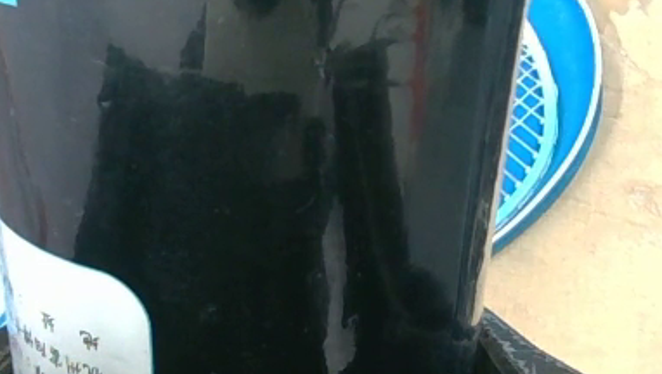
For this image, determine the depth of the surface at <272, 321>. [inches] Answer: 3.0in.
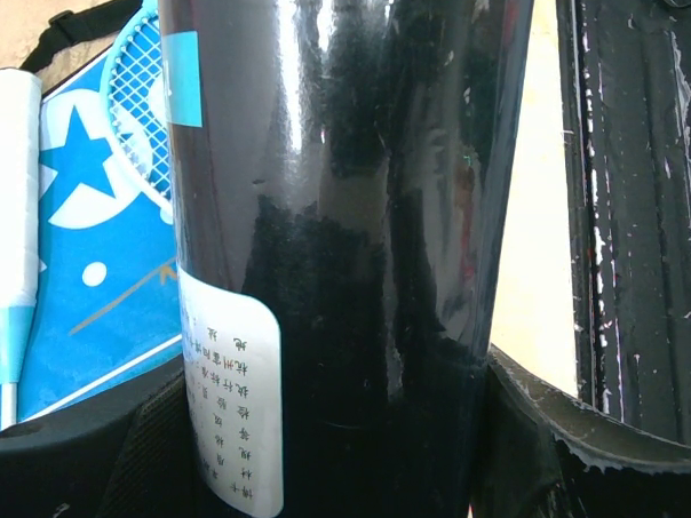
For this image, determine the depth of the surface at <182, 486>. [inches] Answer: 4.2in.
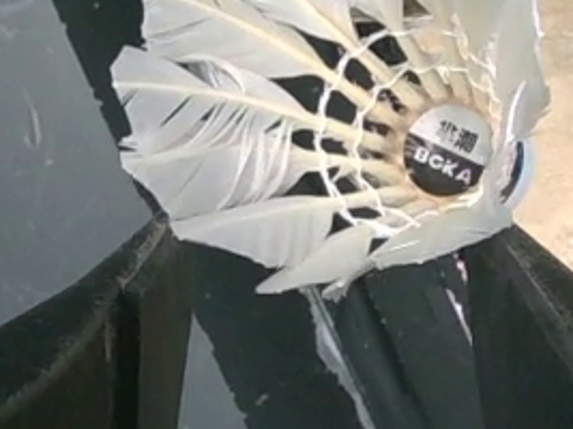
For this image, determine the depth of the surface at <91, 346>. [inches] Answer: 3.6in.
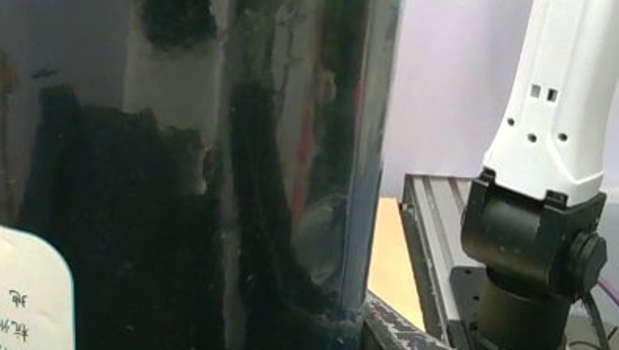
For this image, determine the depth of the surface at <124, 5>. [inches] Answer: 2.4in.
